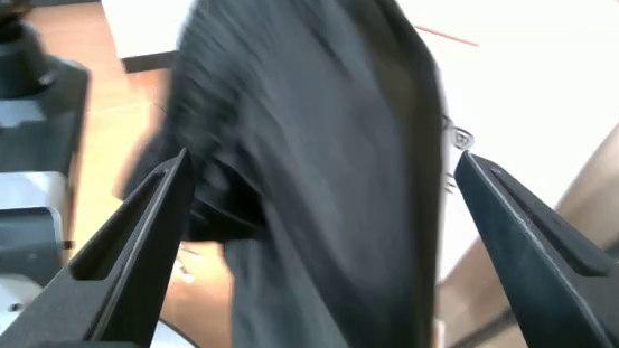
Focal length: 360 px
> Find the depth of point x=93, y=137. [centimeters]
158.7 centimeters.
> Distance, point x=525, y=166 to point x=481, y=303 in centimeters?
55.1 centimeters.
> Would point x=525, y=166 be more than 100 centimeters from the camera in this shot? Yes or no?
No.
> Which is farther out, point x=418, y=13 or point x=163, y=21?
Point x=163, y=21.
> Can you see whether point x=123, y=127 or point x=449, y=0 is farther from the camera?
Point x=123, y=127.
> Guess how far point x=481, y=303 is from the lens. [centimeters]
96.4 centimeters.
